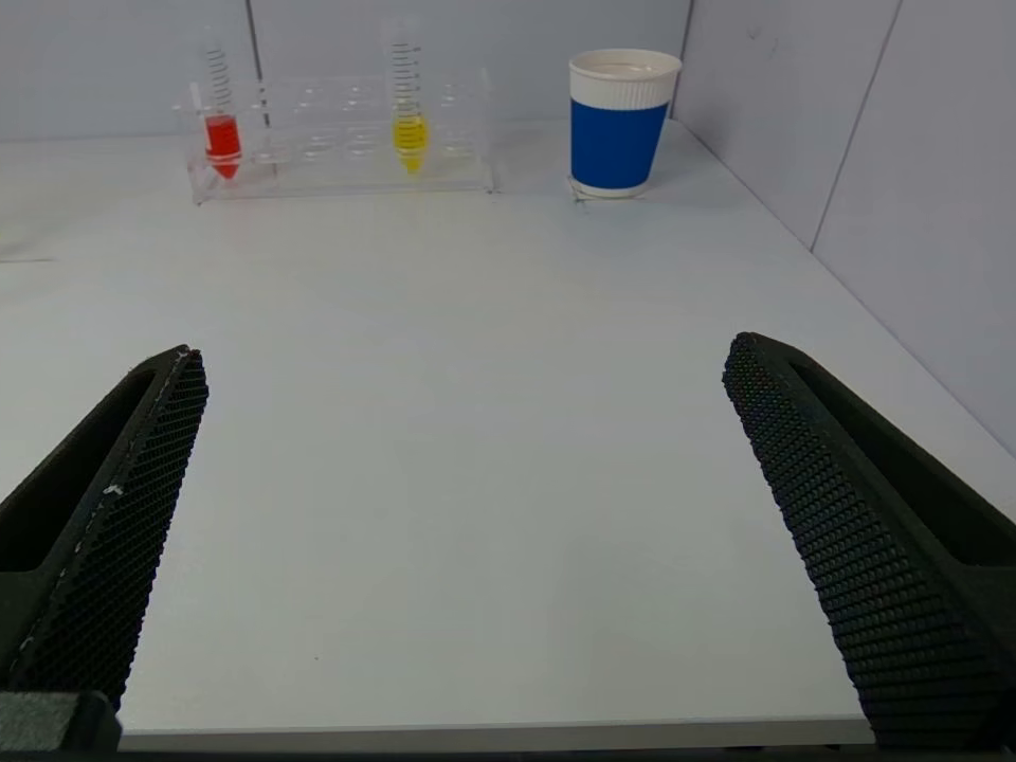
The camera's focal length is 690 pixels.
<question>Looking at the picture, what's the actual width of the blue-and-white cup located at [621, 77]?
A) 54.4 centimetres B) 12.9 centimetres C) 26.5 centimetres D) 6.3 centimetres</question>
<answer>D</answer>
